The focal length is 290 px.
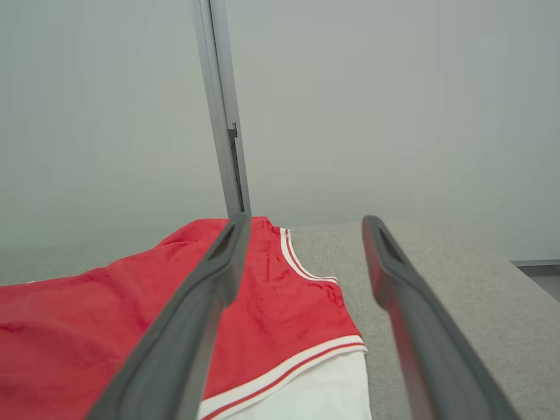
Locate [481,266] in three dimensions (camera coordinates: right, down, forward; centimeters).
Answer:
(26.2, 7.4, 34.5)

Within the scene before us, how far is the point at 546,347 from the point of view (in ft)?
0.761

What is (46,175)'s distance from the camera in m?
0.761

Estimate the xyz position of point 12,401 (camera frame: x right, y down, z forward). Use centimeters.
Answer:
(-21.4, 15.3, 23.6)

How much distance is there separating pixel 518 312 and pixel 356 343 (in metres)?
0.185

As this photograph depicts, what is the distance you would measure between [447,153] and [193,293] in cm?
74.8

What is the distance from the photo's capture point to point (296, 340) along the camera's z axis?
25.4 cm

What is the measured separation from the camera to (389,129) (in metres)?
0.653

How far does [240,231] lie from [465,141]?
740 mm

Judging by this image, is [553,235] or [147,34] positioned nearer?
[147,34]

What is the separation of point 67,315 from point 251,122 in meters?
0.511

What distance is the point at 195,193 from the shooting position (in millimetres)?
761

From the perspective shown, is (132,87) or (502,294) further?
(132,87)

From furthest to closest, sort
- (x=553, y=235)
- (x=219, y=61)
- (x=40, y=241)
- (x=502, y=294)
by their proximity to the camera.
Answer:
(x=40, y=241) > (x=553, y=235) > (x=219, y=61) > (x=502, y=294)

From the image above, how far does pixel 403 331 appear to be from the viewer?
0.069m

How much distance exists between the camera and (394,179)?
705 mm

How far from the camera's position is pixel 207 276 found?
3.16 inches
